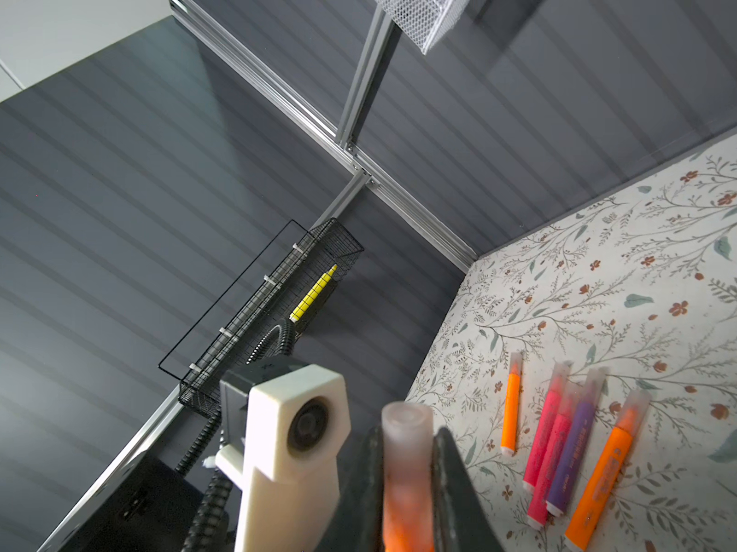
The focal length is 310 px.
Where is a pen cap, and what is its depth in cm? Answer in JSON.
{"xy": [630, 418], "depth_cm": 26.5}
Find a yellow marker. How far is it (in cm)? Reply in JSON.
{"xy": [320, 284], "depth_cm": 56.1}
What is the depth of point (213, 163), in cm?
69.0
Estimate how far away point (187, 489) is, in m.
0.161
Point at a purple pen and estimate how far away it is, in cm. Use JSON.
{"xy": [581, 426], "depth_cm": 29.8}
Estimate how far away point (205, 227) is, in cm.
65.1
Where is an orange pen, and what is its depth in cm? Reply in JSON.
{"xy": [513, 386], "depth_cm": 40.8}
